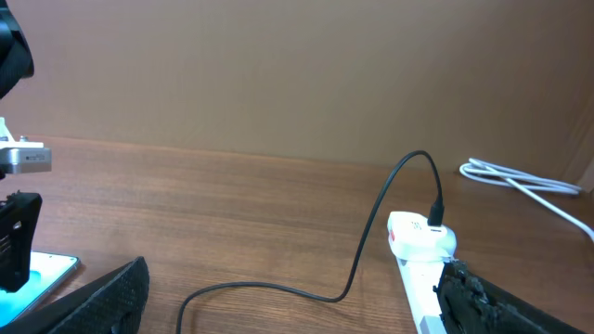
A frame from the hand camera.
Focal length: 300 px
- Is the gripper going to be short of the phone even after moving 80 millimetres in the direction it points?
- Yes.
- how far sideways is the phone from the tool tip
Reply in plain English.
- Taken left-right from the claw, the phone is located 258 millimetres to the left.
